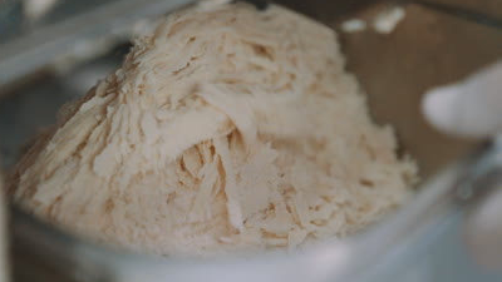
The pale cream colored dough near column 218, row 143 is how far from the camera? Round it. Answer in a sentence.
The camera's distance to the pale cream colored dough near column 218, row 143 comes out to 0.61 meters.
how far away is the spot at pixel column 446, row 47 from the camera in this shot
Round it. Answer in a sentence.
The spot at pixel column 446, row 47 appears at a camera distance of 0.60 meters.
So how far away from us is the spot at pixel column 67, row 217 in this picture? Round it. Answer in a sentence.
From the viewpoint of this photo, the spot at pixel column 67, row 217 is 0.53 meters away.
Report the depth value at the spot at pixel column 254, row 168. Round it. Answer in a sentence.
The spot at pixel column 254, row 168 appears at a camera distance of 0.61 meters.
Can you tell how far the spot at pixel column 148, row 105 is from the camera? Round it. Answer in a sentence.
The spot at pixel column 148, row 105 appears at a camera distance of 0.59 meters.
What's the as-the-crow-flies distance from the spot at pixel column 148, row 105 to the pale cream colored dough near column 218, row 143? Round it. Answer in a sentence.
The spot at pixel column 148, row 105 and the pale cream colored dough near column 218, row 143 sit about 0.05 meters from each other.
